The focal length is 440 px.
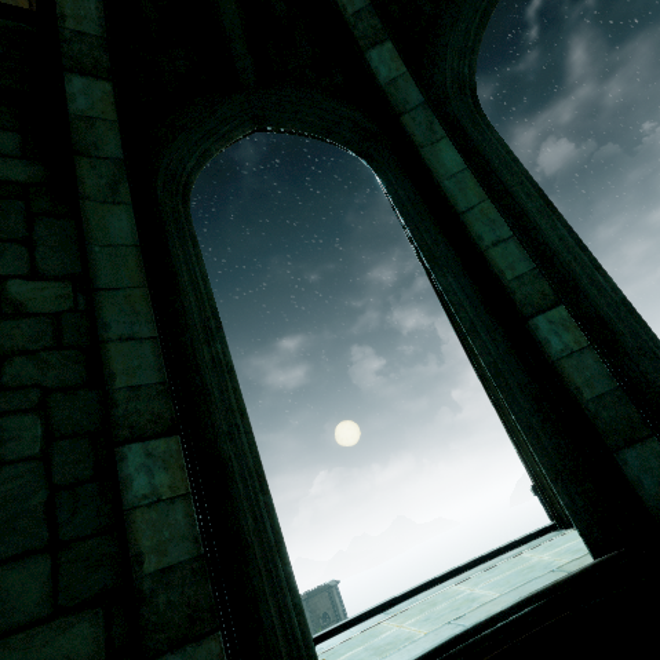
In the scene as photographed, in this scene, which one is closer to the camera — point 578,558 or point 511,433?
point 578,558

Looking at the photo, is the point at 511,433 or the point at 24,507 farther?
the point at 511,433

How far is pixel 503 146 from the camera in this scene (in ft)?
15.2

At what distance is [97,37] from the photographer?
438 centimetres

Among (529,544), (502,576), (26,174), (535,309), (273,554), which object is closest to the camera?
(273,554)

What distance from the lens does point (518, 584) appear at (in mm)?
3849

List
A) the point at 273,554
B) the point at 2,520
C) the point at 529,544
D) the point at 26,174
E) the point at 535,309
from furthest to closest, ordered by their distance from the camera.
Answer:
the point at 529,544 > the point at 26,174 > the point at 535,309 > the point at 273,554 > the point at 2,520

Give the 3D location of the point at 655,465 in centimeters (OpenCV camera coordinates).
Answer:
(233, 96, 296)

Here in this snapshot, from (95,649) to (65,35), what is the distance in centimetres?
488

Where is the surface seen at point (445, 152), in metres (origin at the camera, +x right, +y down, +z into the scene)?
(1.21, -1.82, 4.42)

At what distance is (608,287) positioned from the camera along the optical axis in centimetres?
376

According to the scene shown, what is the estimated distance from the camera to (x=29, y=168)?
395cm

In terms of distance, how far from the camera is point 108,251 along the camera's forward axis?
12.0ft

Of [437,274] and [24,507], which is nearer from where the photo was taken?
[24,507]

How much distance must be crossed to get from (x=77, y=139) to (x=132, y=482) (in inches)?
119

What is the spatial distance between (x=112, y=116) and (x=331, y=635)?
6.51 metres

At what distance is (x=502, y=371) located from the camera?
3.82m

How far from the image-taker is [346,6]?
488 cm

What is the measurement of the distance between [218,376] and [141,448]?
935mm

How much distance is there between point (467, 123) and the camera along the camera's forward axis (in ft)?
15.7

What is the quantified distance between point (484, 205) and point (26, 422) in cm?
396

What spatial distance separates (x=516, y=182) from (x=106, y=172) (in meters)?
3.88

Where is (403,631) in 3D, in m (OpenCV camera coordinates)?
(0.72, 2.87, 4.15)
